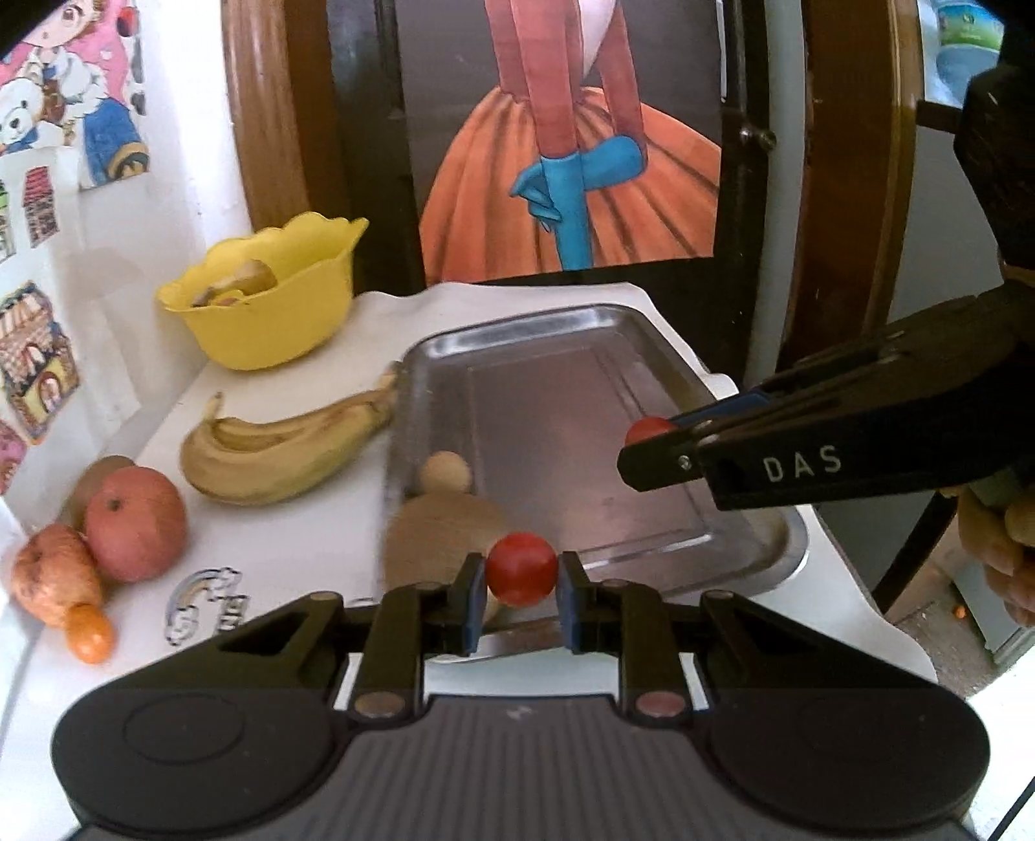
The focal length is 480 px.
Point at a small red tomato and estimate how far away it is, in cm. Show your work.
Position in the image: (521, 568)
Edge pixels: (522, 532), (522, 607)
Apparent span = 607 − 532 = 75 px
Physical span ≈ 2.3 cm
Distance = focal length × physical span / apparent span = 480 × 2.3 / 75 = 14.7 cm
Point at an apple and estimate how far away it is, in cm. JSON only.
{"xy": [134, 521], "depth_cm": 20.0}
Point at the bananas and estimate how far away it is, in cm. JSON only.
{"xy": [285, 447], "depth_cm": 25.8}
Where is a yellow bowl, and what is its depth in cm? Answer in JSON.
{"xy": [272, 317], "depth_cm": 36.0}
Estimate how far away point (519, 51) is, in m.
0.576
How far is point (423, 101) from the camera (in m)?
0.593
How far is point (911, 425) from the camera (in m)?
0.064
